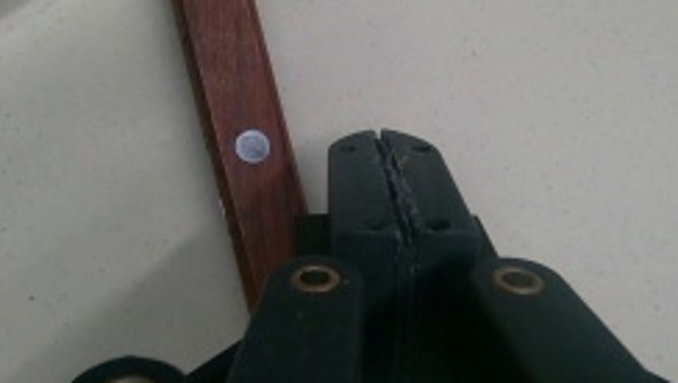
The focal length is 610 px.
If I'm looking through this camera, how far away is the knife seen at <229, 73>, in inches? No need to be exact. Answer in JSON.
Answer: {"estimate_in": 4}
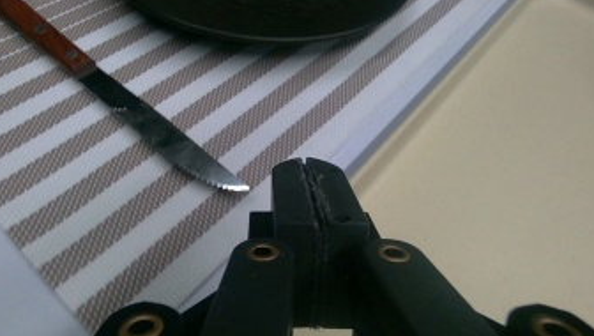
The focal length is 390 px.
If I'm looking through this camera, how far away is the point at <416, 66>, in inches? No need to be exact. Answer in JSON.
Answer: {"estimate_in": 9}
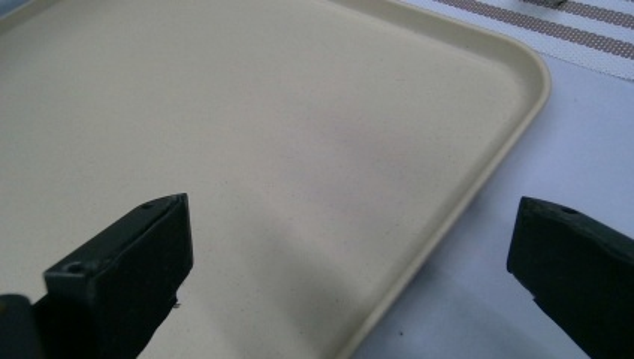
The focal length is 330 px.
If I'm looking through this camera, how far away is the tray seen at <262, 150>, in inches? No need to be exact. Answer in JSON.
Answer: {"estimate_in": 6}
